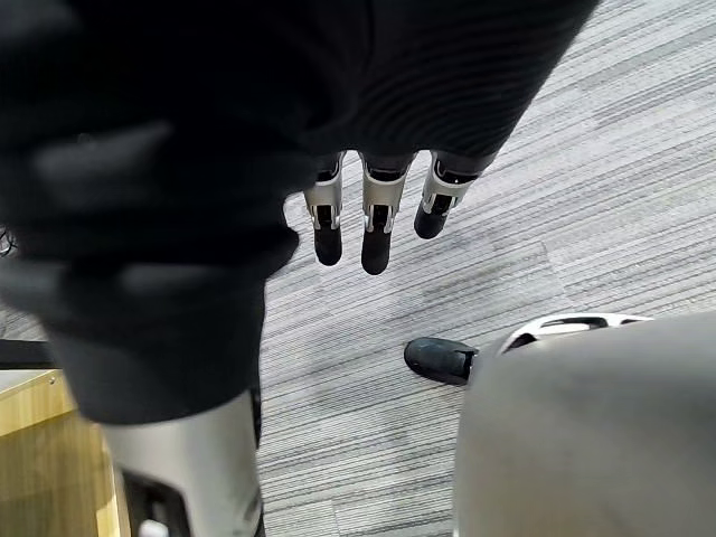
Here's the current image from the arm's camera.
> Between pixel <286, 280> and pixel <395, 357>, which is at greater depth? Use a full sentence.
Of the pair pixel <286, 280> and pixel <395, 357>, the one farther out is pixel <286, 280>.
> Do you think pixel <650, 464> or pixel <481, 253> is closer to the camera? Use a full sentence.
Of pixel <650, 464> and pixel <481, 253>, nearest the camera position is pixel <650, 464>.
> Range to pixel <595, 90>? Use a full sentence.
The z-distance from the camera to pixel <595, 90> is 548mm.
